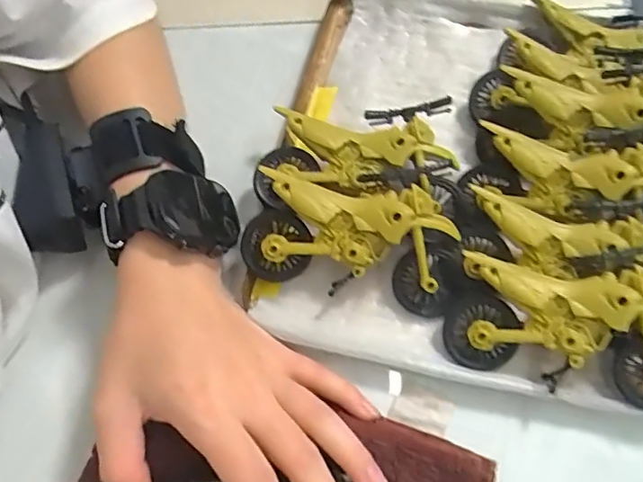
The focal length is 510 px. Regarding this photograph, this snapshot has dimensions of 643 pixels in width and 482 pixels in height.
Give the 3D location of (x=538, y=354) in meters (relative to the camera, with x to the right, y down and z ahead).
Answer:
(0.112, 0.059, 0.253)

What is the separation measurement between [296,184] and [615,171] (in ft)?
0.545

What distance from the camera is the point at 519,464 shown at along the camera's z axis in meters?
0.244

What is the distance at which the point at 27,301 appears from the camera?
11.09 inches

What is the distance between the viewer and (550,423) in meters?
0.245

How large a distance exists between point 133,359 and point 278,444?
0.077m

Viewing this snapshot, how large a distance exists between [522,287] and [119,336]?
19.4cm

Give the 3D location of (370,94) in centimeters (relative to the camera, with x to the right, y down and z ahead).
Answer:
(3.1, -9.4, 32.2)

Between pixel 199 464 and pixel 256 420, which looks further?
pixel 199 464

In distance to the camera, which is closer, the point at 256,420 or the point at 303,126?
the point at 256,420

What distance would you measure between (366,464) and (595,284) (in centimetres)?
13.8

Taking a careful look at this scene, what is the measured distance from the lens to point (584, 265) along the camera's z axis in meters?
0.245

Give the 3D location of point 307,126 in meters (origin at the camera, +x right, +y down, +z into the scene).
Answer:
(-0.008, -0.065, 0.287)

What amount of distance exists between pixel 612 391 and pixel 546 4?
0.233 metres

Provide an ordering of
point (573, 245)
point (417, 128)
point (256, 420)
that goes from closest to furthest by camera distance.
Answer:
point (256, 420)
point (573, 245)
point (417, 128)

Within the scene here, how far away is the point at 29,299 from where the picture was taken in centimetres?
28.2

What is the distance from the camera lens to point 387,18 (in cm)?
33.6

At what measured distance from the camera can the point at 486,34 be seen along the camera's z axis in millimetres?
331

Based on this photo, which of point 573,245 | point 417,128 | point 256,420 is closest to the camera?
point 256,420

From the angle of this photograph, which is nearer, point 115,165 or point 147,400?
point 147,400

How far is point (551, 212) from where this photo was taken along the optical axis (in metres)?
0.267

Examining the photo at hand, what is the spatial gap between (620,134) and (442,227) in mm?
106

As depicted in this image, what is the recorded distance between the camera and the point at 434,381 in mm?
263
